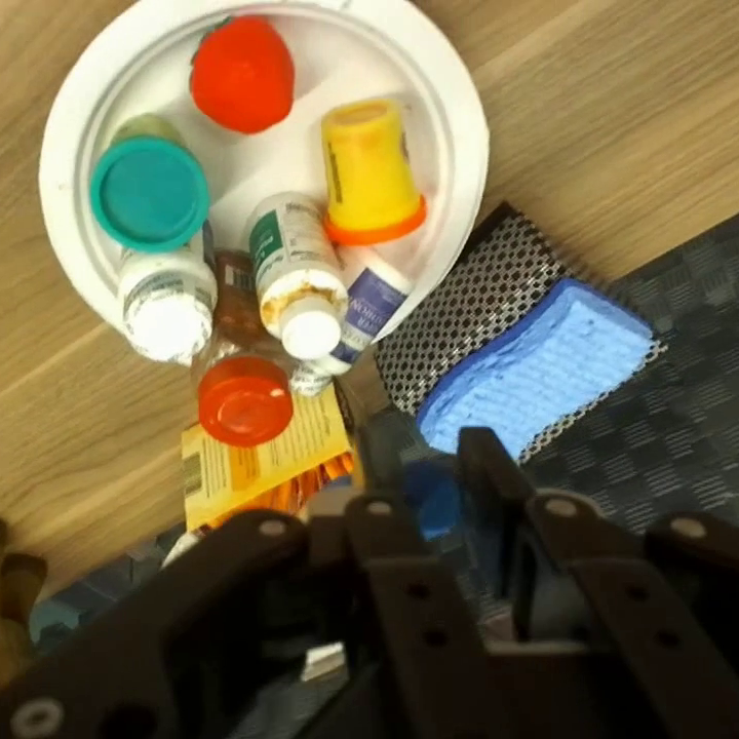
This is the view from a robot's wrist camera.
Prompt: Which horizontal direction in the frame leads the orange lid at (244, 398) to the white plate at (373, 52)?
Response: right

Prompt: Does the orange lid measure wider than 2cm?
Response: yep

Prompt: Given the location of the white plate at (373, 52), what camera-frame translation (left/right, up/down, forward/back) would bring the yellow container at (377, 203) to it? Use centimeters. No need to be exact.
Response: left by 0, then up by 7, then back by 1

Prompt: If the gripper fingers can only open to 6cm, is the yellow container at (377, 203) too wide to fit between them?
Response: nope

